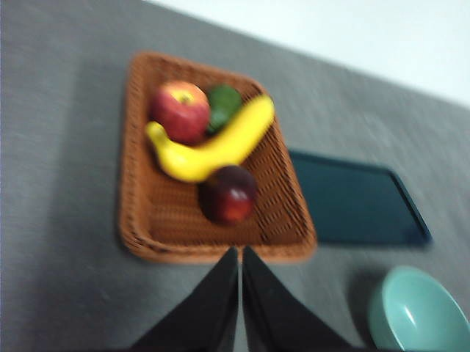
If this photo were mirrored horizontally, on which side of the red apple would the gripper appear, left or right? Return JSON.

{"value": "left"}

The wicker basket at (139, 220) would end up on which side, left or right, if the picture were turned through 360°? Return JSON.

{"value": "left"}

To grab the red apple, should the gripper head right or left in the camera's view? Return JSON.

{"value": "left"}

